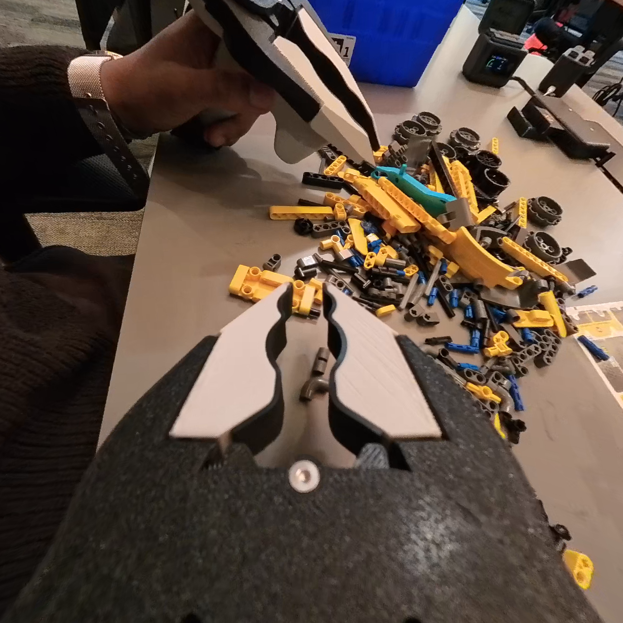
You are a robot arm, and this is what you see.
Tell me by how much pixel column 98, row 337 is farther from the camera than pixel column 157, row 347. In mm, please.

32

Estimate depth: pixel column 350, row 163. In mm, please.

276

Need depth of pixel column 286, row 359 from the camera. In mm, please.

167

